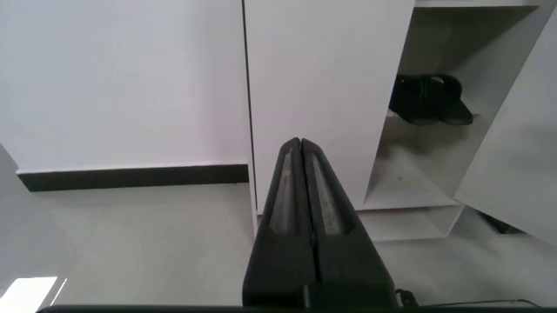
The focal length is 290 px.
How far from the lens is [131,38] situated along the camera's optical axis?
1.788ft

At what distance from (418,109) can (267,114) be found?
0.27m

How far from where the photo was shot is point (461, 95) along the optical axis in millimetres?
547

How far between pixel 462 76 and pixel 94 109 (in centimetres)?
77.0

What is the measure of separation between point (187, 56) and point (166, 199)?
1.137 ft

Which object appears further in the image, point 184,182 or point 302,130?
point 184,182

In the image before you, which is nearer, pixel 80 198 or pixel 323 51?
pixel 323 51

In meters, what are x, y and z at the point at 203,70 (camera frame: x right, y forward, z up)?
(-0.157, 0.595, 0.187)

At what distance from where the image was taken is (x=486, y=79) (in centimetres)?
49.1

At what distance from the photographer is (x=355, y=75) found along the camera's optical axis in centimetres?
39.9

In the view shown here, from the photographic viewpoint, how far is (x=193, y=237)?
2.054 ft

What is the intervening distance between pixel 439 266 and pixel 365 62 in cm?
47.7

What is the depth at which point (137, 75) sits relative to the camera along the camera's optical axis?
23.20 inches

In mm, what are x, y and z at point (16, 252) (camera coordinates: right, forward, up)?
(-554, 598, -197)

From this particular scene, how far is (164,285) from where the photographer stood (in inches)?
21.62

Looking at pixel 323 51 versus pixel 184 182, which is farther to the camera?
pixel 184 182

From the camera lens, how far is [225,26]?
1.790 feet

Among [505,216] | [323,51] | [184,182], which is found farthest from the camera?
[184,182]

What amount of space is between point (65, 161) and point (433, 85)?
85.4 centimetres

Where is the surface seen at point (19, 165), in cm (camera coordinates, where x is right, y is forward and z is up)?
(-64.2, 69.9, -1.4)

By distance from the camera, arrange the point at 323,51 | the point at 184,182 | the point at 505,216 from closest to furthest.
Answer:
the point at 323,51
the point at 505,216
the point at 184,182

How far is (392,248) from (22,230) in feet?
2.73

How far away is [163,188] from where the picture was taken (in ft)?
2.38
